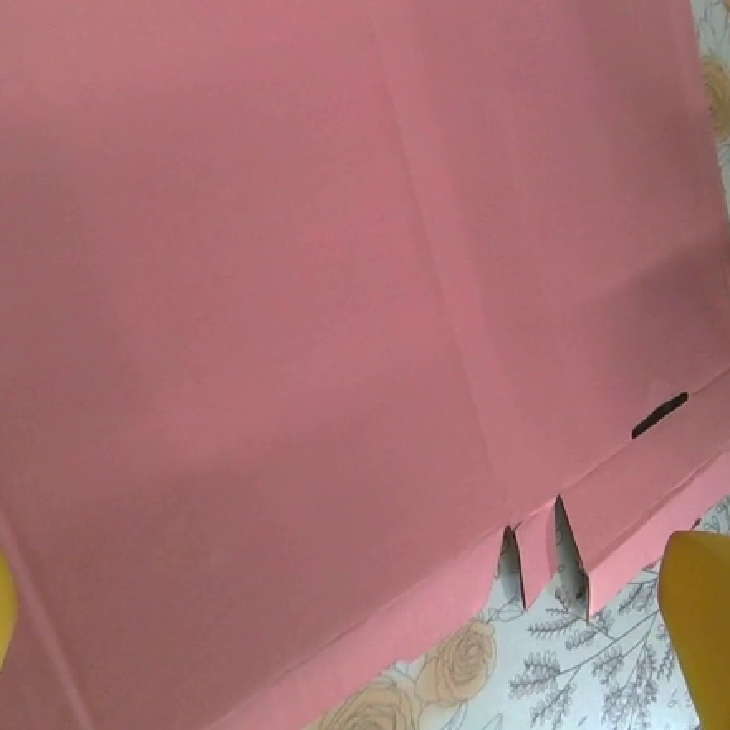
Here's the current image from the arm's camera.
Q: Trimming one side off the image so that the part of the paper box at 235,275 is cut out, which side goes, the right or left?
A: left
Q: To centre the slit at 676,403 by trimming the frame, which side should I trim, left or right?
A: left
Q: Would you need to add to the slit at 676,403's x-coordinate to reach the centre's x?
A: no
